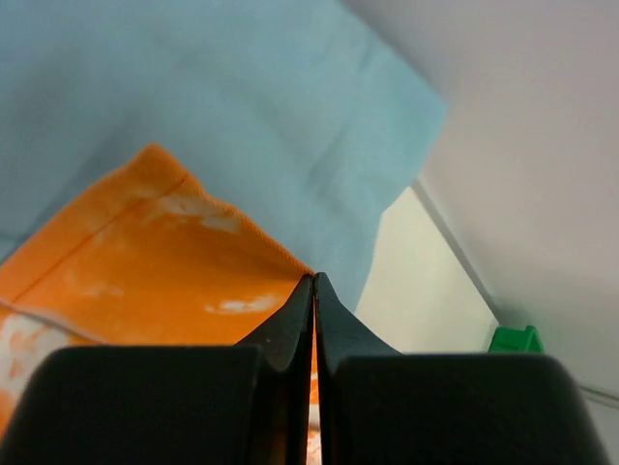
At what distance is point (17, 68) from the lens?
6.94 inches

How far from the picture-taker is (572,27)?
27.3 centimetres

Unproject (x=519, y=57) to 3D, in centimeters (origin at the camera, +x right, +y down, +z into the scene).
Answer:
(16.9, -14.5, 30.9)

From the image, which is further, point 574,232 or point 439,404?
point 574,232

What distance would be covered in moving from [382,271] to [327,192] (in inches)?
6.49

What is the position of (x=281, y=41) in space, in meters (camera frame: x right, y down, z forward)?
(-0.023, -0.136, 0.267)

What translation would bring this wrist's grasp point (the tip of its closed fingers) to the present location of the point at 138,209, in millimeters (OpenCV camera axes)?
(-96, -32, 60)

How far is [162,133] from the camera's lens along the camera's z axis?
231 millimetres

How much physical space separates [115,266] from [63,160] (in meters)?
0.062

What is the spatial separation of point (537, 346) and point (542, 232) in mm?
313

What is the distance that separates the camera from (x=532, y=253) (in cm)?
52.7

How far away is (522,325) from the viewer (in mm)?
736

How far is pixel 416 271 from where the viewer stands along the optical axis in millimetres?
498

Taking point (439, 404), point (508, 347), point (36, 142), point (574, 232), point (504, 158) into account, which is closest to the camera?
point (439, 404)

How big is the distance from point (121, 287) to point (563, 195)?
0.435m

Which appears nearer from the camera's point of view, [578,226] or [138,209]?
[138,209]

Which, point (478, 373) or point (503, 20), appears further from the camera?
point (503, 20)

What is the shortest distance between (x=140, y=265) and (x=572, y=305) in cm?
63.8

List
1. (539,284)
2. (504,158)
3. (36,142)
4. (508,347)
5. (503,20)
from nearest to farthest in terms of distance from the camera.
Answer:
(36,142) → (503,20) → (504,158) → (539,284) → (508,347)

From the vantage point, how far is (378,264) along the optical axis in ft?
1.444

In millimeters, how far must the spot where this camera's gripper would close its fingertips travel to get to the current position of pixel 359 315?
286

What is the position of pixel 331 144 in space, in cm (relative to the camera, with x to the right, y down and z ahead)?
(1.3, -7.1, 30.5)

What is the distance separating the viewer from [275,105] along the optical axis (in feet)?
0.904

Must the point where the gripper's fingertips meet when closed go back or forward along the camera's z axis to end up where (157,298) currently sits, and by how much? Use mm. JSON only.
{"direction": "forward", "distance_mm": 73}

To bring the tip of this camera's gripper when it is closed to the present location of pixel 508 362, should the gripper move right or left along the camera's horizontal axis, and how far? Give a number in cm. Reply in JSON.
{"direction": "right", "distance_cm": 1.9}

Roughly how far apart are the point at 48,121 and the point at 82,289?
0.090 meters

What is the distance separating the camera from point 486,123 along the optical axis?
379 millimetres
